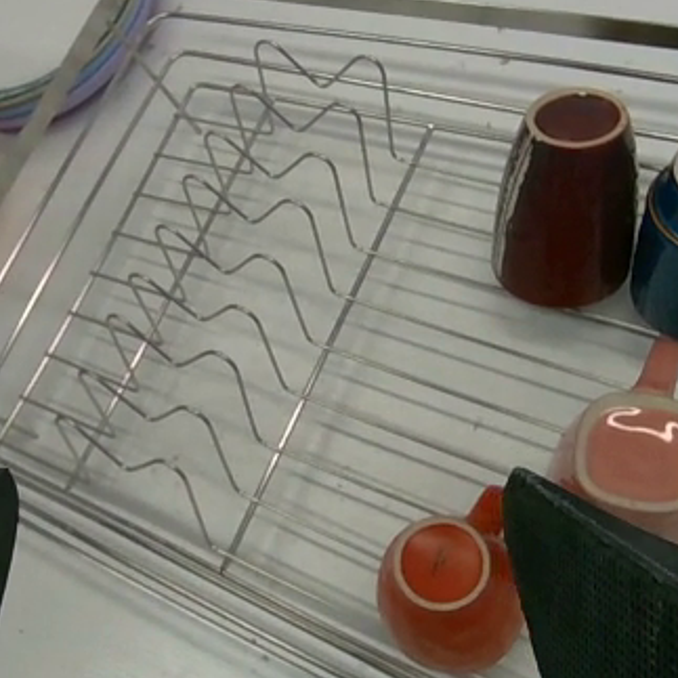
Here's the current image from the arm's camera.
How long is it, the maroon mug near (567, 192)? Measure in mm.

Around 99 millimetres.

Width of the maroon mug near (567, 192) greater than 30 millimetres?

Yes.

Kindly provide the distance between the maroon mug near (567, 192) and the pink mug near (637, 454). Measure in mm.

Around 122 millimetres.

